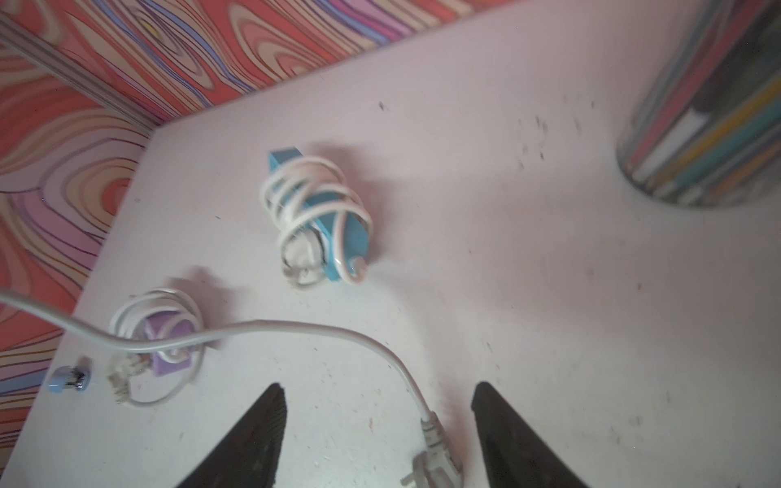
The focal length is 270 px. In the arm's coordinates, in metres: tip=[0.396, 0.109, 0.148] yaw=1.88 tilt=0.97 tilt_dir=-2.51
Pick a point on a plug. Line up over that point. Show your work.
Plug: at (436, 464)
Going straight down, the gripper lands at: (452, 389)
Error right in the picture ≈ -0.014 m
Error up in the picture ≈ -0.045 m
Picture right, in the arm's axes = (cos(yaw), sin(yaw)) = (cos(1.88), sin(1.88)) = (-0.304, 0.953)
Picture up, in the arm's axes = (-sin(yaw), cos(yaw)) = (-0.953, -0.304)
Move = error right × picture right + error up × picture up = -0.014 × (-0.304, 0.953) + (-0.045) × (-0.953, -0.304) = (0.047, 0.000) m
Target = tip + move = (0.396, 0.109) + (0.047, 0.000) = (0.443, 0.109) m
Distance to move = √(0.047² + 0.000²) = 0.047 m
Already lined up (within 0.02 m)? 0.047 ≥ 0.02, so no
